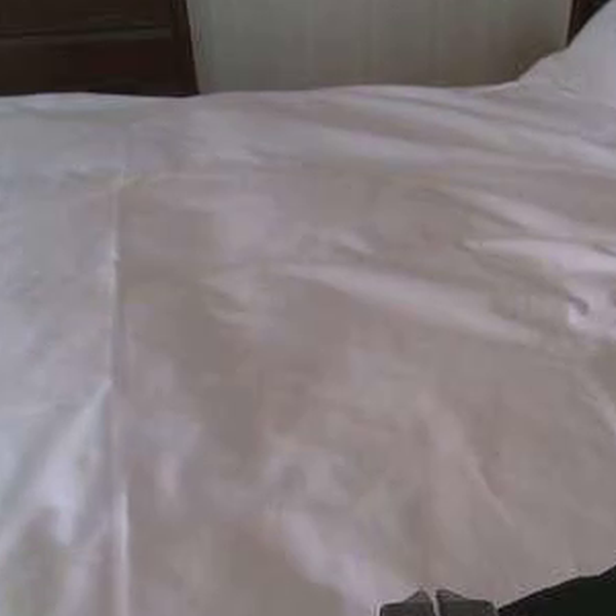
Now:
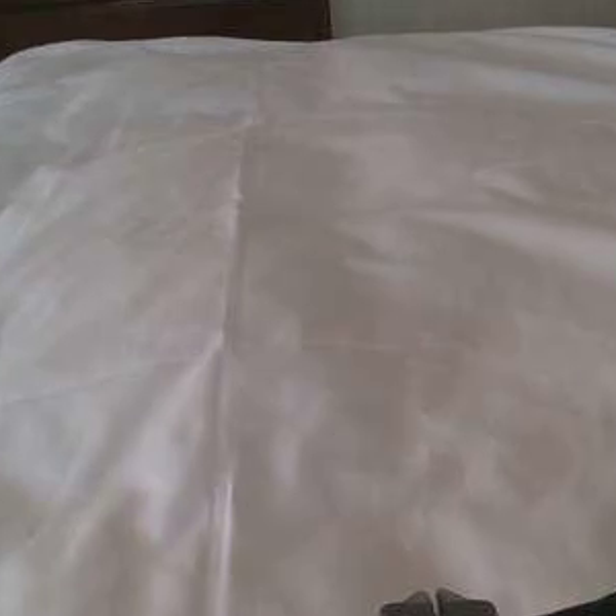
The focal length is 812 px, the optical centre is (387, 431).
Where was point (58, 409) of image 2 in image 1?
out of view
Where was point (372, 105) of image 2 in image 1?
[232, 166]
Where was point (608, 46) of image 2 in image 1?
[441, 106]
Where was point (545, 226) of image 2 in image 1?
[377, 277]
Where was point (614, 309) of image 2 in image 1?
[428, 345]
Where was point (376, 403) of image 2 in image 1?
[239, 429]
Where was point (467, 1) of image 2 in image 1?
[325, 41]
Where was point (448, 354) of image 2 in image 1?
[296, 387]
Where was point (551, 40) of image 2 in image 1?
[391, 100]
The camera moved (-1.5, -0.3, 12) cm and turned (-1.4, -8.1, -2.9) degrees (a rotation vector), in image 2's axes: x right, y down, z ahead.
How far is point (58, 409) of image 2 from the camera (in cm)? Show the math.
Match in image 1: out of view, so can't triangulate
Estimated depth ~ 43.2 cm
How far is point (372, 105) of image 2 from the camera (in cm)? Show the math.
Match in image 1: (232, 166)
Lens distortion: small
With the camera's turn undone = (232, 166) rotated by (1.4, 8.1, 2.9) degrees = (362, 144)
Parallax in y = 144 - 105 = 39 px
Pixels from centre = 144 - 431 = -287 px
Depth = (focal length * move down - pixels from centre * move ahead) / parallax = (812 * (-0.3) - (-287) * 12) / 39 = (-243.6 - (-3444)) / 39 = 3200.4 / 39 = 82.1 cm
